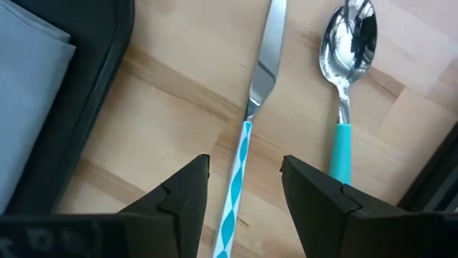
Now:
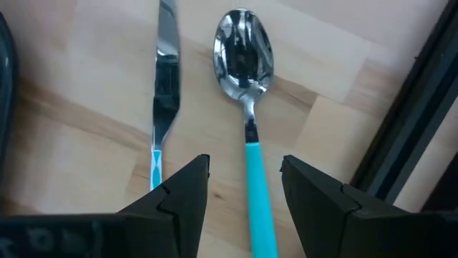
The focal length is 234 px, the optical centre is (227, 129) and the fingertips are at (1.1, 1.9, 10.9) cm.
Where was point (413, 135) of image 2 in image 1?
out of view
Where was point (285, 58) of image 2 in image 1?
[381, 49]
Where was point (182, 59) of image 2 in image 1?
[285, 39]
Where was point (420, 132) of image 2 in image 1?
out of view
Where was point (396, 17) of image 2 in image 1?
out of view
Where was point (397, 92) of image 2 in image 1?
out of view
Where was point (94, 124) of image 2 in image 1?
[185, 90]
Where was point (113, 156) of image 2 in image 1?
[199, 124]
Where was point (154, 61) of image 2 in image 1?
[256, 38]
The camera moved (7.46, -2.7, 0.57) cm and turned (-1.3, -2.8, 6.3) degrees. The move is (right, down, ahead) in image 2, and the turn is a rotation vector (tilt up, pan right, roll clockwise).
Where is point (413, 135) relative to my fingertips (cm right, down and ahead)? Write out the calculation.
Same point in image 1: out of view, so can't triangulate
Depth by eye ~ 14.0 cm
Right of the camera ~ 11.3 cm
Down from the camera ~ 0.4 cm
Offset = (right, down, depth) - fingertips = (11.3, 0.4, 14.0) - (1.1, 1.9, 10.9) = (10.2, -1.5, 3.1) cm
Between the fingers? no
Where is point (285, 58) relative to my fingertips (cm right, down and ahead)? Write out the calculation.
Same point in image 1: (381, 49)
Lens distortion: small
With the camera's turn undone = (381, 49) rotated by (1.3, 2.8, -6.3) degrees = (389, 22)
Parallax in x = 389 - 285 = 104 px
Pixels from centre = 389 - 227 = 162 px
Depth = (focal length * move right - pixels from centre * move ahead) / parallax = (234 * 7.46 - 162 * 0.57) / 104 = (1745.64 - 92.34) / 104 = 1653.3 / 104 = 15.9 cm
Right of the camera = (x - centre x) * depth / focal length = (285 - 227) * 15.9 / 234 = 3.9 cm
Down from the camera = (y - centre y) * depth / focal length = (58 - 129) * 15.9 / 234 = -4.8 cm
Offset = (right, down, depth) - fingertips = (3.9, -4.8, 15.9) - (1.1, 1.9, 10.9) = (2.8, -6.7, 5.0) cm
Between the fingers? no
